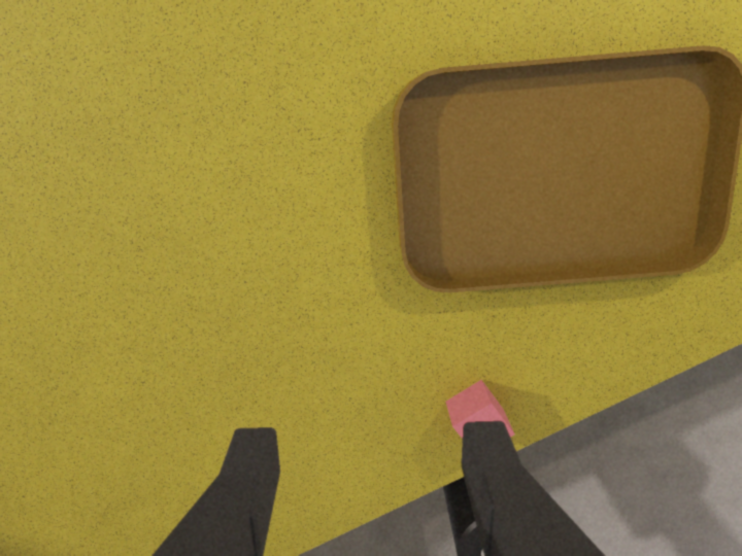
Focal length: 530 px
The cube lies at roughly 42 cm from the camera.
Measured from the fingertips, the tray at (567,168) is 33 cm away.
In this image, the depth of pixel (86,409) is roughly 45 cm.
